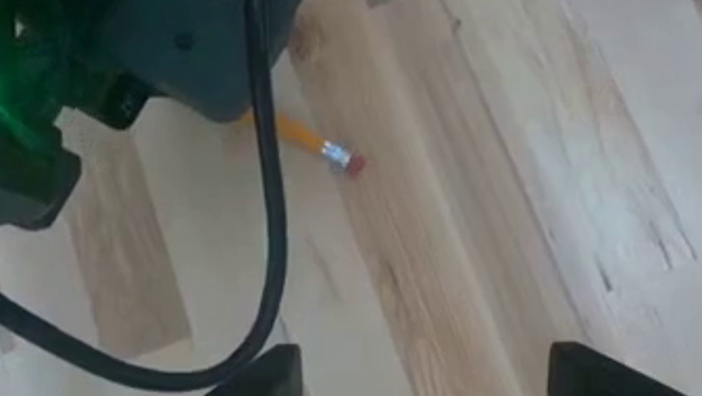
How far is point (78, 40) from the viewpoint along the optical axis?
0.203 meters

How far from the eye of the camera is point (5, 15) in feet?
0.499

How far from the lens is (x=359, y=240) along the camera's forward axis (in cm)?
30.5

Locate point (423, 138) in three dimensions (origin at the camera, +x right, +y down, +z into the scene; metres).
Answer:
(0.033, -0.026, 0.309)

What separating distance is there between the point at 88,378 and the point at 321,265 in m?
0.125

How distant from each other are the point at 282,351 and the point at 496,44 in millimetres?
241

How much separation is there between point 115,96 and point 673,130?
226mm

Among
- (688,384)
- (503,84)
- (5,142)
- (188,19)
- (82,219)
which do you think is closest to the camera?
(5,142)

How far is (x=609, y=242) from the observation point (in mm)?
283

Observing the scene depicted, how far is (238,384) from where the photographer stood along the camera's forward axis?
0.290 ft

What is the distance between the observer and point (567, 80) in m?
0.302

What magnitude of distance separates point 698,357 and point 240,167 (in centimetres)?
21.6

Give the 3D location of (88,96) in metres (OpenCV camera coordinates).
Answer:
(-0.090, -0.034, 0.236)

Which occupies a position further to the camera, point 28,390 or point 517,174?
point 28,390

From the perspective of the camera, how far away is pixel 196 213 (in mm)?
324

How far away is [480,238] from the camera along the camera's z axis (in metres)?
0.295

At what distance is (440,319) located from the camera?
0.291 meters

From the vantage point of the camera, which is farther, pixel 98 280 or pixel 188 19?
pixel 98 280

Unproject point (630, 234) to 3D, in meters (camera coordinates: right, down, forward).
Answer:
(0.117, 0.016, 0.282)

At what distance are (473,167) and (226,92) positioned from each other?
5.09 inches

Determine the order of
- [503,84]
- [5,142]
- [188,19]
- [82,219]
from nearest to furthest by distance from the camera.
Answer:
[5,142], [188,19], [503,84], [82,219]

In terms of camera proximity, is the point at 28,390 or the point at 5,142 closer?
the point at 5,142

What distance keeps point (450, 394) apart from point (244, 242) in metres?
0.116
